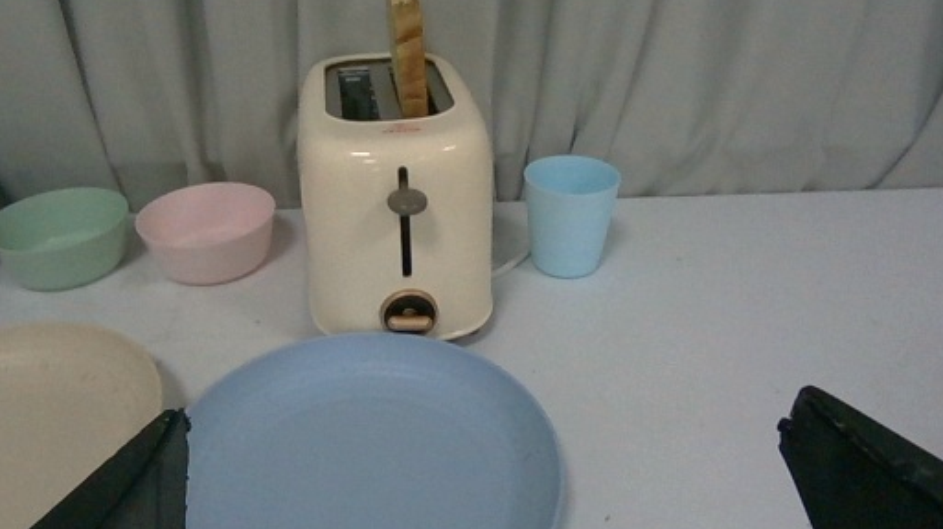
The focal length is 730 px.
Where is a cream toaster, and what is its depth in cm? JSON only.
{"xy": [399, 190], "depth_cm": 45.8}
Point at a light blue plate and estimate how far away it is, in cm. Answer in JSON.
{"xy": [379, 474], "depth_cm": 43.0}
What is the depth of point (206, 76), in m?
0.66
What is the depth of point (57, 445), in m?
0.46
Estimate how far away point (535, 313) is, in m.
0.57
